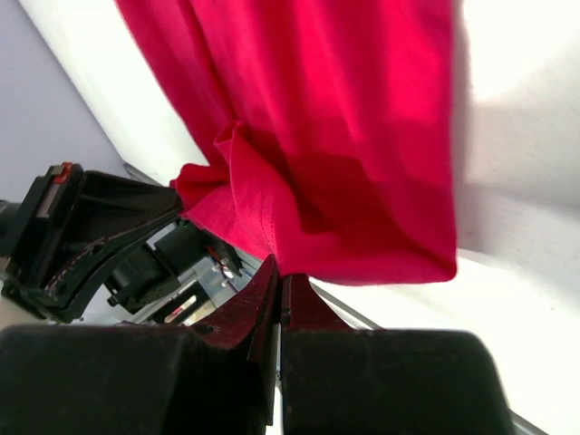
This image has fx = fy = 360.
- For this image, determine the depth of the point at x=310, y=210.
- From the viewpoint of this photo, the point at x=310, y=210 is 0.215 metres away.
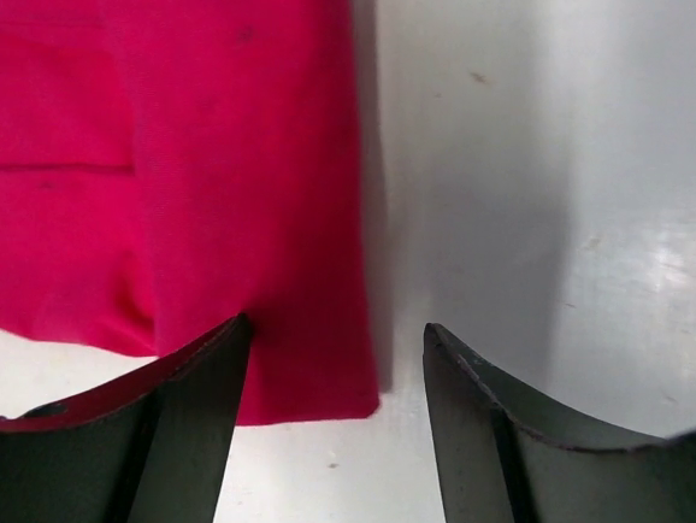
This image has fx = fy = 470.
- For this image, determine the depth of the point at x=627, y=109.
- From the viewpoint of this photo, the point at x=627, y=109 is 0.129 metres away.
